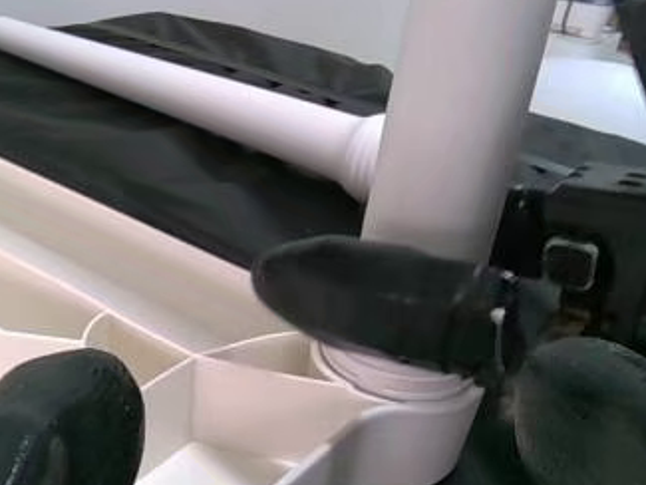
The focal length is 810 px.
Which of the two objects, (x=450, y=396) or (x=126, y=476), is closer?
(x=126, y=476)

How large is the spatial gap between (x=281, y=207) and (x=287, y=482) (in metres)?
0.25

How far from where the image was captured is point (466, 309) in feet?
0.64

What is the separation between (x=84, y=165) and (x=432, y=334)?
0.947ft

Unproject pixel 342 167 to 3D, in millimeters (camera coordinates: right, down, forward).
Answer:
(9, -39, 441)

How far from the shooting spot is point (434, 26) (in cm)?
22.5

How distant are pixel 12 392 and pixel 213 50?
63.0cm

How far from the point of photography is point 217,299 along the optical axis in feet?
0.92

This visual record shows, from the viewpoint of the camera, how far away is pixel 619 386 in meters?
0.08

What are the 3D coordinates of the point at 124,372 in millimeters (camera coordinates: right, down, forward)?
(-24, 16, 94)

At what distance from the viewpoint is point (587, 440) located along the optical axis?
8.6 cm

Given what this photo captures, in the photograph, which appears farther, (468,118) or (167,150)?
(167,150)

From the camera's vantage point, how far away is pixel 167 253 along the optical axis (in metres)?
0.29

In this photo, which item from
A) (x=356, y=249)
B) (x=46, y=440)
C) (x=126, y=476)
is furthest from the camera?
(x=356, y=249)

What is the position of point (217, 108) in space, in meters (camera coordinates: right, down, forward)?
(-0.064, -0.079, 0.488)

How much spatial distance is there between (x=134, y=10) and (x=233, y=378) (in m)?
0.66

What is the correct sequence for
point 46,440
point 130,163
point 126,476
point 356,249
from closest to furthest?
point 46,440 → point 126,476 → point 356,249 → point 130,163

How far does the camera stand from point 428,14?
22.5 cm

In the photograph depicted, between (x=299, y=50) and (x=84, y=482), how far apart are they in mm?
661

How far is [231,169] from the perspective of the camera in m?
0.47

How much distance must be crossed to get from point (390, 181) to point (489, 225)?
3.1 cm

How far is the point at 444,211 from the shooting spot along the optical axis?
0.23 metres

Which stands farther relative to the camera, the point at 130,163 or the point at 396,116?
the point at 130,163
